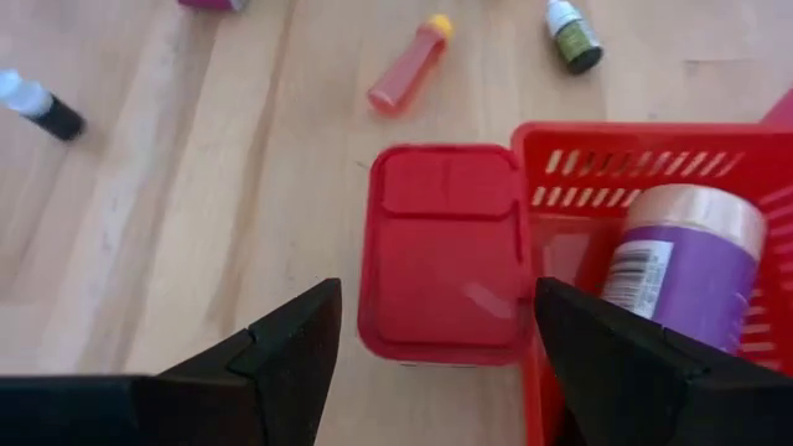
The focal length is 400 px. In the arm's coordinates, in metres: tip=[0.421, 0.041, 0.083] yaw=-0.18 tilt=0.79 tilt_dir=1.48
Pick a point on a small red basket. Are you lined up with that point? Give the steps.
Small red basket: pixel (582, 162)
Going straight down, the gripper lands at: (436, 294)
Gap right in the image ≈ 0.062 m
Gap up in the image ≈ 0.063 m
Image right, in the arm's axes = (cos(yaw), sin(yaw)) = (cos(-0.18), sin(-0.18)) = (0.984, -0.179)
Image up, in the arm's axes = (-sin(yaw), cos(yaw)) = (0.179, 0.984)
Move = gap right × image right + gap up × image up = 0.062 × (0.984, -0.179) + 0.063 × (0.179, 0.984) = (0.072, 0.051) m
Target = tip + move = (0.421, 0.041) + (0.072, 0.051) = (0.493, 0.092) m
Distance to move = √(0.072² + 0.051²) = 0.088 m
Lined up (within 0.02 m)? 0.088 ≥ 0.02, so no
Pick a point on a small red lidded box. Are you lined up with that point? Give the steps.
Small red lidded box: pixel (445, 253)
Going straight down, the gripper lands at: (436, 294)
Gap right in the image ≈ 0.003 m
Gap up in the image ≈ 0.012 m
Image right, in the arm's axes = (cos(yaw), sin(yaw)) = (cos(-0.18), sin(-0.18)) = (0.984, -0.179)
Image up, in the arm's axes = (-sin(yaw), cos(yaw)) = (0.179, 0.984)
Move = gap right × image right + gap up × image up = 0.003 × (0.984, -0.179) + 0.012 × (0.179, 0.984) = (0.005, 0.011) m
Target = tip + move = (0.421, 0.041) + (0.005, 0.011) = (0.426, 0.052) m
Distance to move = √(0.005² + 0.011²) = 0.012 m
Lined up (within 0.02 m)? 0.012 < 0.02, so yes
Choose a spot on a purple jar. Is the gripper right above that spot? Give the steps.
Purple jar: pixel (682, 262)
Going straight down, the gripper lands at: (436, 294)
Gap right in the image ≈ 0.088 m
Gap up in the image ≈ 0.019 m
Image right, in the arm's axes = (cos(yaw), sin(yaw)) = (cos(-0.18), sin(-0.18)) = (0.984, -0.179)
Image up, in the arm's axes = (-sin(yaw), cos(yaw)) = (0.179, 0.984)
Move = gap right × image right + gap up × image up = 0.088 × (0.984, -0.179) + 0.019 × (0.179, 0.984) = (0.090, 0.003) m
Target = tip + move = (0.421, 0.041) + (0.090, 0.003) = (0.511, 0.044) m
Distance to move = √(0.090² + 0.003²) = 0.090 m
Lined up (within 0.02 m)? 0.090 ≥ 0.02, so no
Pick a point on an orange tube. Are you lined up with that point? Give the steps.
Orange tube: pixel (408, 65)
Going straight down, the gripper lands at: (436, 294)
Gap right in the image ≈ -0.010 m
Gap up in the image ≈ 0.145 m
Image right, in the arm's axes = (cos(yaw), sin(yaw)) = (cos(-0.18), sin(-0.18)) = (0.984, -0.179)
Image up, in the arm's axes = (-sin(yaw), cos(yaw)) = (0.179, 0.984)
Move = gap right × image right + gap up × image up = -0.010 × (0.984, -0.179) + 0.145 × (0.179, 0.984) = (0.016, 0.144) m
Target = tip + move = (0.421, 0.041) + (0.016, 0.144) = (0.437, 0.185) m
Distance to move = √(0.016² + 0.144²) = 0.145 m
Lined up (within 0.02 m)? 0.145 ≥ 0.02, so no
